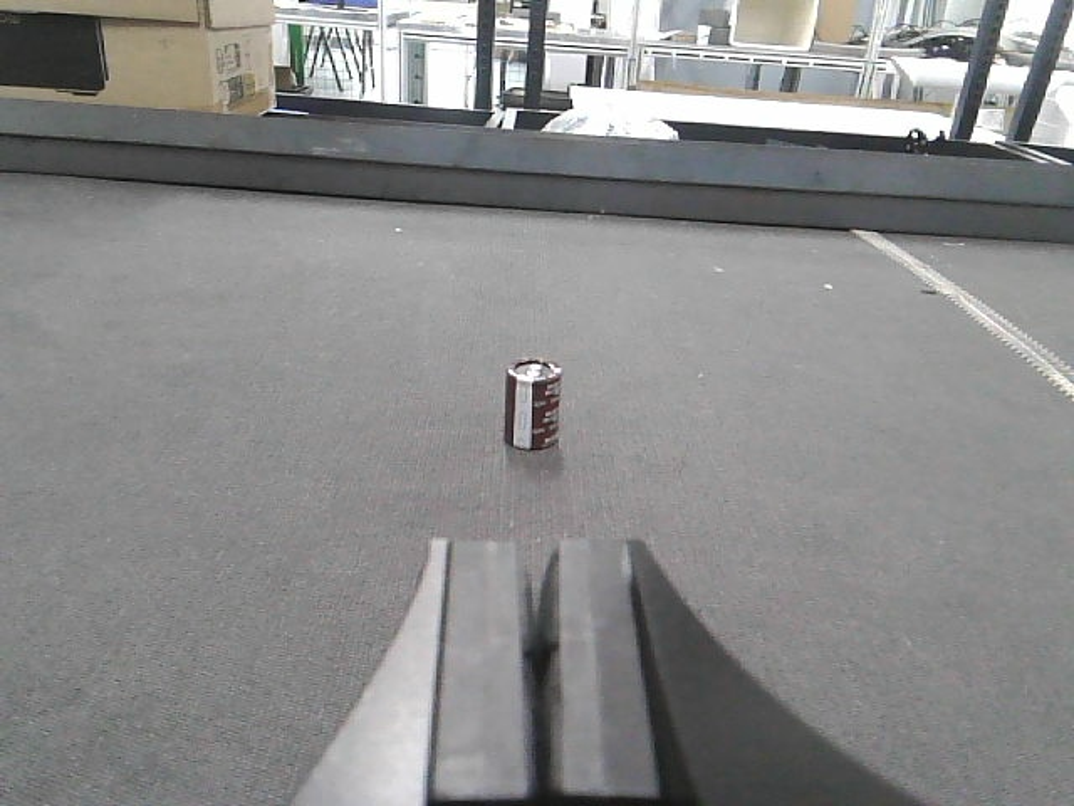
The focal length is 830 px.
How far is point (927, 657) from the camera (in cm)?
32.0
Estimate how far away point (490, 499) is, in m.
0.399
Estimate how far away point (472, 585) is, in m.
0.099
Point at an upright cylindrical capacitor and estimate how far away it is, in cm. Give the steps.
Position in the image: (532, 407)
Edges: (532, 360), (532, 449)
Apparent span = 449 − 360 = 89 px
Physical span ≈ 4.7 cm
Distance from the camera = focal length × physical span ÷ apparent span = 830 × 4.7 ÷ 89 = 43.8 cm
